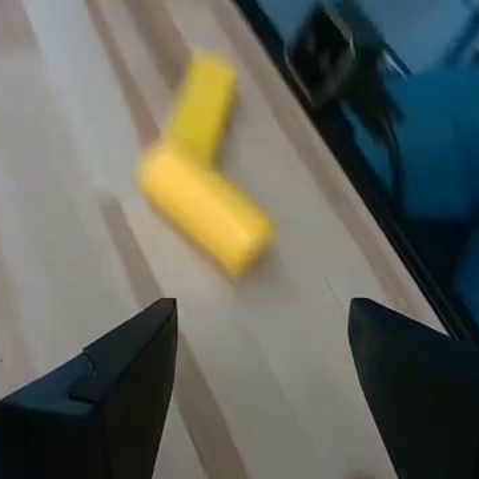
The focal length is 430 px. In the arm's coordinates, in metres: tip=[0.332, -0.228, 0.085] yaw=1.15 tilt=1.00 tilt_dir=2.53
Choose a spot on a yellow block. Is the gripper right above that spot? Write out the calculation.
Yellow block: at (210, 210)
Spot straight below the gripper: (193, 398)
Offset right in the image ≈ -0.003 m
Offset up in the image ≈ 0.066 m
Image right, in the arm's axes = (cos(yaw), sin(yaw)) = (cos(1.15), sin(1.15)) = (0.408, 0.913)
Image up, in the arm's axes = (-sin(yaw), cos(yaw)) = (-0.913, 0.408)
Move = offset right × image right + offset up × image up = -0.003 × (0.408, 0.913) + 0.066 × (-0.913, 0.408) = (-0.061, 0.024) m
New position = tip + move = (0.332, -0.228) + (-0.061, 0.024) = (0.271, -0.204) m
Distance to move = √((-0.061)² + 0.024²) = 0.066 m
Lined up (within 0.02 m)? 0.066 ≥ 0.02, so no
